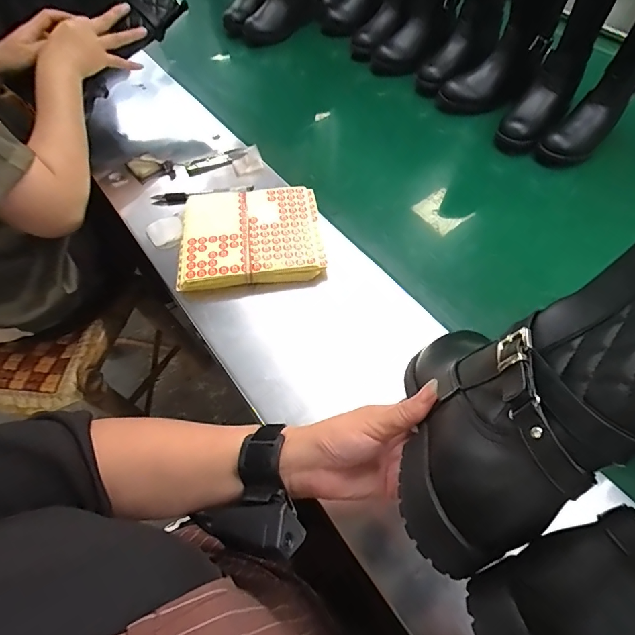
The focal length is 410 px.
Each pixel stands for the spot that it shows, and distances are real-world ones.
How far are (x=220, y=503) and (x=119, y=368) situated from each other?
1.111m

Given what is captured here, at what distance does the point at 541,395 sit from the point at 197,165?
63.1 centimetres

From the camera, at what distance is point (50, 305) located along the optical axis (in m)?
0.673

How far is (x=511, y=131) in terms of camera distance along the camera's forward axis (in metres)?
0.694

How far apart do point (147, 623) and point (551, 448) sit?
8.17 inches

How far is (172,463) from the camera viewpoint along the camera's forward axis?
0.330m

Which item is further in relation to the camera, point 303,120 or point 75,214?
point 303,120

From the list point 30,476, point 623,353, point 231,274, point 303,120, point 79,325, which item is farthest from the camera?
point 303,120

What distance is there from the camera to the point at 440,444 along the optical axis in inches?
10.25

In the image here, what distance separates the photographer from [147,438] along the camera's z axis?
13.66 inches

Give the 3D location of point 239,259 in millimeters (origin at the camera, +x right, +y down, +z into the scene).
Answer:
(-101, -75, 531)

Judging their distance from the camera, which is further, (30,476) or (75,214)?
(75,214)

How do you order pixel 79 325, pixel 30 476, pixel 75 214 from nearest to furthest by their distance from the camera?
1. pixel 30 476
2. pixel 75 214
3. pixel 79 325

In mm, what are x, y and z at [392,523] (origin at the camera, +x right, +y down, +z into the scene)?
(84, 231, 457)

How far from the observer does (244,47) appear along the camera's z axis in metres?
0.962

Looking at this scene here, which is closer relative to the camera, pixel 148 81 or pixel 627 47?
pixel 627 47

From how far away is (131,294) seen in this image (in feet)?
2.784

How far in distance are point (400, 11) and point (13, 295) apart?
928mm

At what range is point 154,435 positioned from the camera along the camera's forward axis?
349 mm

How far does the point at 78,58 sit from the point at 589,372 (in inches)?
30.79

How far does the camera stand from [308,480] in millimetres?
317

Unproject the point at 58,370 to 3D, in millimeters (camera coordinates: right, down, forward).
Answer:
(-480, 98, 756)

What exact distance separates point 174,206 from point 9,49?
1.246ft
